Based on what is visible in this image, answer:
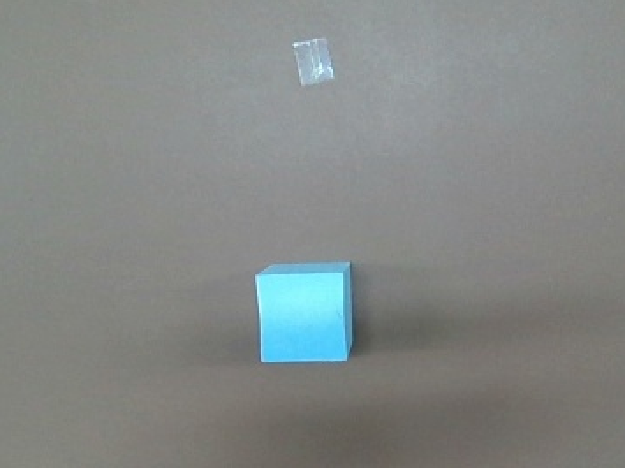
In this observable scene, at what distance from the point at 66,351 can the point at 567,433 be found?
40.3 centimetres

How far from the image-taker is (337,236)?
0.515m

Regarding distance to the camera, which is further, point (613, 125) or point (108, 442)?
point (108, 442)

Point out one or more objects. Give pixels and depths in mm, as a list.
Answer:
- sky-blue block (305, 314): 456 mm

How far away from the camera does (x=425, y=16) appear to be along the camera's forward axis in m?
0.489

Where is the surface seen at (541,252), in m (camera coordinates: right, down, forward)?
(0.171, 0.014, 0.498)

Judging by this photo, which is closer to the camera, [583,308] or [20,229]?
[583,308]

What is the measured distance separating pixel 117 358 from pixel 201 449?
100 millimetres

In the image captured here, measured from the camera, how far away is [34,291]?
0.547m

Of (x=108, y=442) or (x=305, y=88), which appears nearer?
(x=305, y=88)

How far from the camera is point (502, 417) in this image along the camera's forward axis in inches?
20.30

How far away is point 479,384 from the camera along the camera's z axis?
0.515 meters

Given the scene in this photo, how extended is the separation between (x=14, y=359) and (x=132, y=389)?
0.097m

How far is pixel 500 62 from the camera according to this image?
487 mm

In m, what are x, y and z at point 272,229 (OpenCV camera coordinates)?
(-0.029, -0.002, 0.520)

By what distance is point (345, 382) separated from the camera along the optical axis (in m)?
0.527

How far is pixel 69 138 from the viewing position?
530mm

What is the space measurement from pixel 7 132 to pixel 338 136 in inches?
9.71
